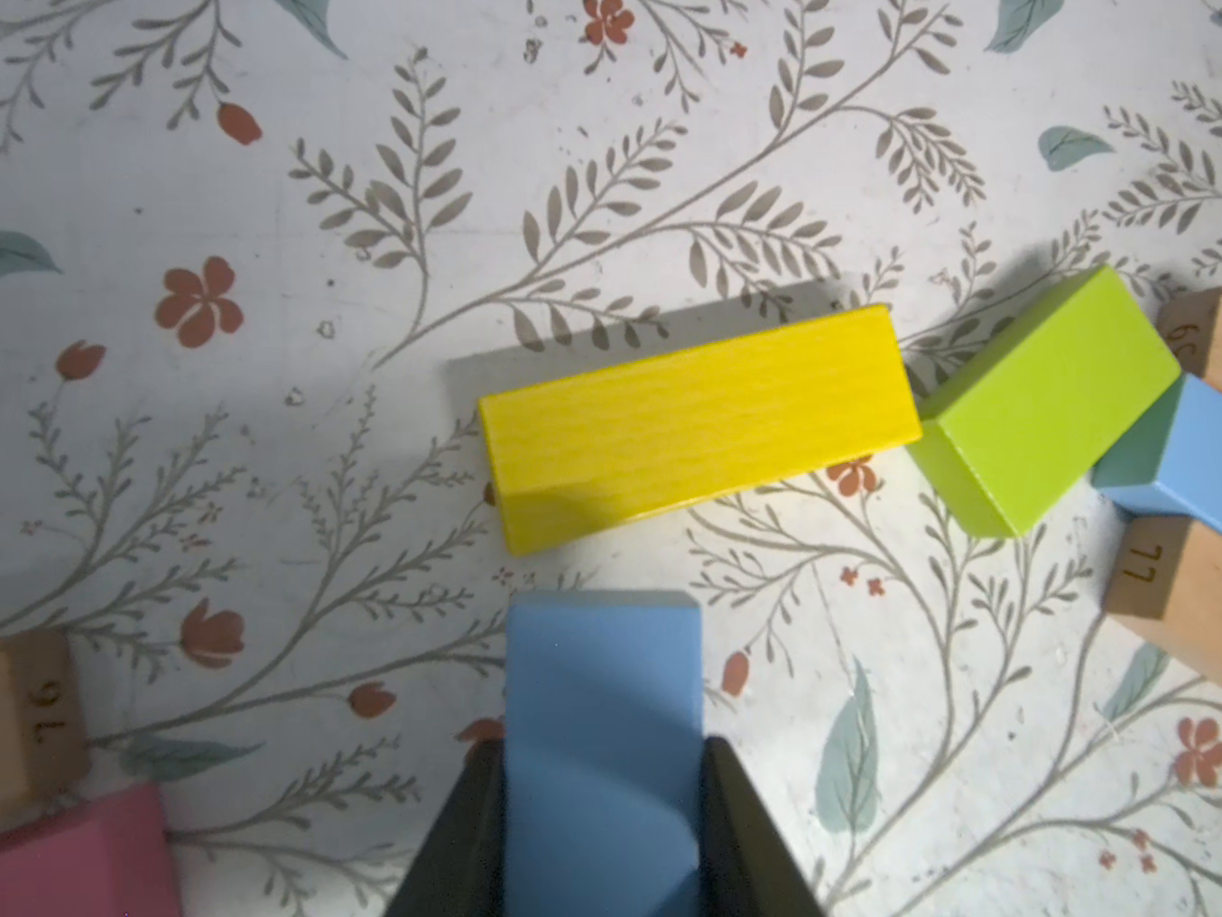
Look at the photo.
Which is further off, the light blue block at (602, 683) or the lime green block at (1029, 412)?
The lime green block

The yellow block at (626, 442) — how long is it?
About 9 cm

